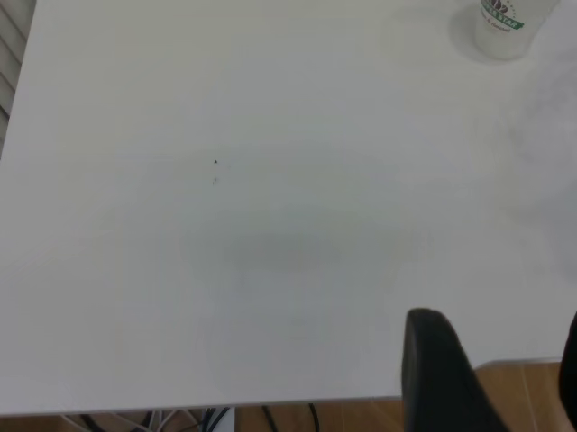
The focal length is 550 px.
- sensor-to-point at (x=394, y=274) distance (mm): 493
- distance camera to the point at (x=528, y=194) (mm): 526
- farther one between the point at (x=54, y=343) and the point at (x=273, y=91): point at (x=273, y=91)
